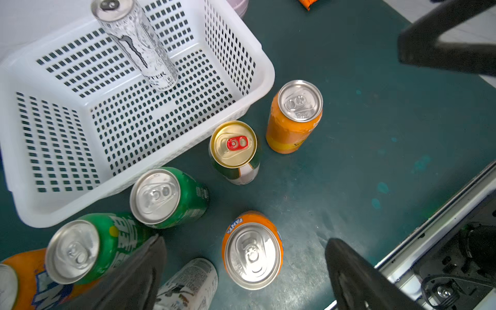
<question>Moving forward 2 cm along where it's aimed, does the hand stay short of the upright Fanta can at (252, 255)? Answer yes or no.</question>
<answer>yes</answer>
